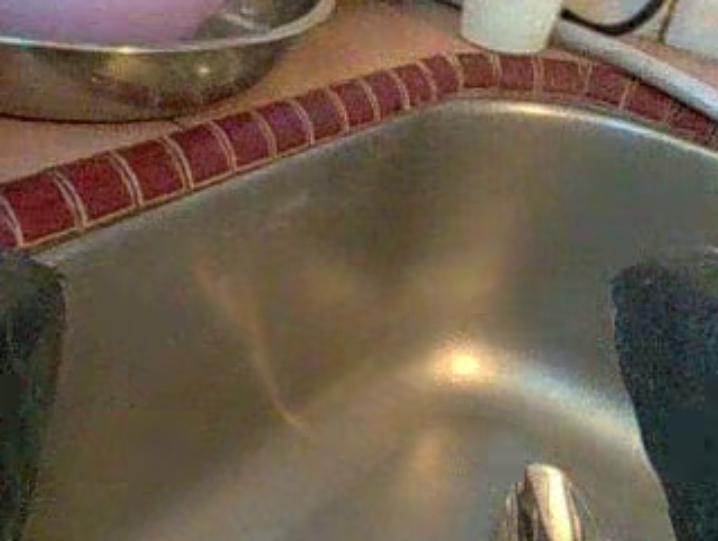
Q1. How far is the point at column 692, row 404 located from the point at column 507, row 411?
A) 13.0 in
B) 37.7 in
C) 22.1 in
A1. A) 13.0 in

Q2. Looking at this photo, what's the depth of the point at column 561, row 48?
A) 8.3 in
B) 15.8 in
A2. B) 15.8 in

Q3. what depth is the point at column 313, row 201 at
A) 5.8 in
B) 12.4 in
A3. B) 12.4 in

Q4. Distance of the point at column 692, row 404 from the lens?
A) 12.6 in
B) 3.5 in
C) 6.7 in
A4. B) 3.5 in

